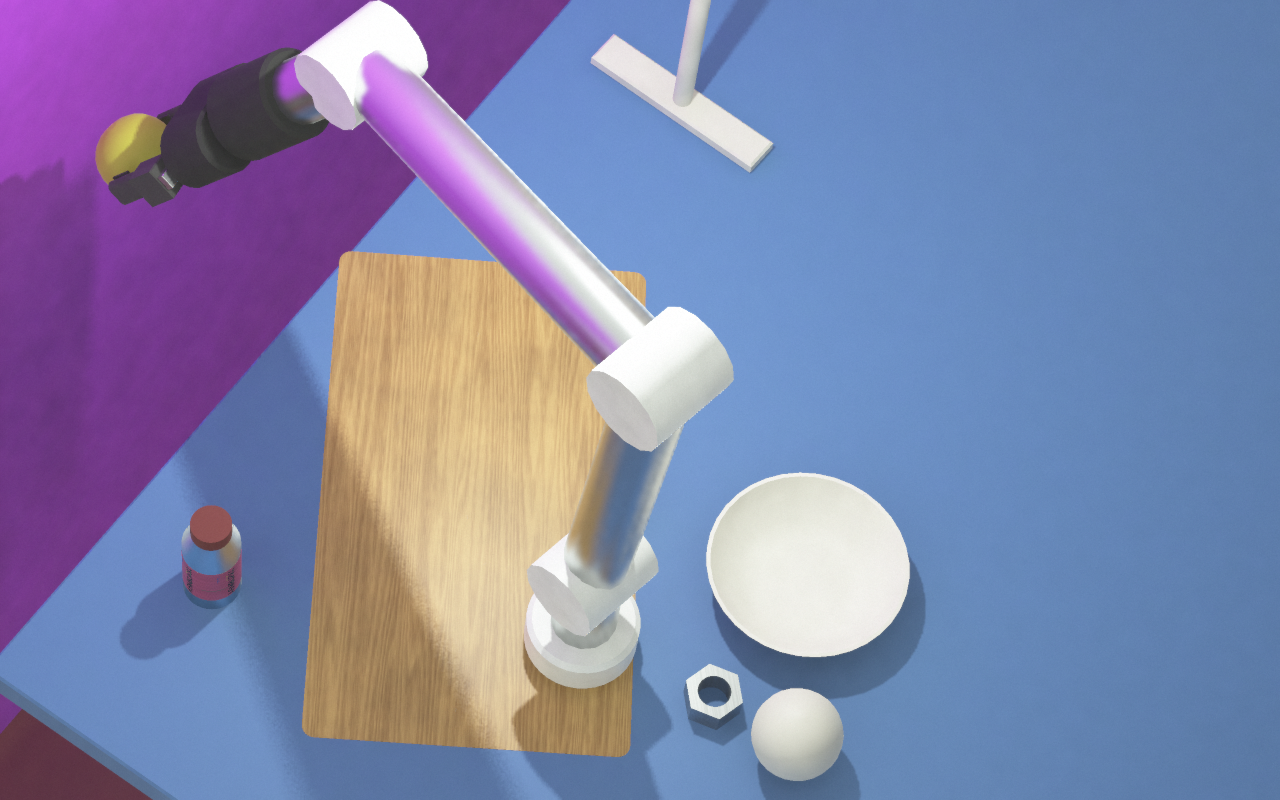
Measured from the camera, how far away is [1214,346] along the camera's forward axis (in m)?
2.907

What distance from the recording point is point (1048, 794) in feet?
8.893

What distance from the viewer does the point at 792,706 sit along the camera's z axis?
8.707 ft

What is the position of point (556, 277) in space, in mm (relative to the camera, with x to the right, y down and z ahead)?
(-54, -79, 2401)

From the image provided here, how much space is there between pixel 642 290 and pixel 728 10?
27.7cm

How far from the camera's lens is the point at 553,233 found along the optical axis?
2.426 meters

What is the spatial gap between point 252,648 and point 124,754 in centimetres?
12.3

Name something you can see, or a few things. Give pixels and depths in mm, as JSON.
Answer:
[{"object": "ball", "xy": [797, 734], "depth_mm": 2645}, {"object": "nut", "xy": [718, 682], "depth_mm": 2717}]

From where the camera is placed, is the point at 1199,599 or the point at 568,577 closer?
the point at 568,577

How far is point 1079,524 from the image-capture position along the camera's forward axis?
9.253 ft

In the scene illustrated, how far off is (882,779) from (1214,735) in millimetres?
254

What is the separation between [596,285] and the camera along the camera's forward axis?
2386mm

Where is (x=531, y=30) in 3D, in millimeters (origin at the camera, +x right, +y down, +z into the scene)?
(-114, -388, 3897)

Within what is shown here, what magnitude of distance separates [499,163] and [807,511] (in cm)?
44.5

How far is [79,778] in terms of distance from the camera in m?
3.660

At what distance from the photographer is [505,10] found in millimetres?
3781

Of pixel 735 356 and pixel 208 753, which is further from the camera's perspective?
pixel 735 356
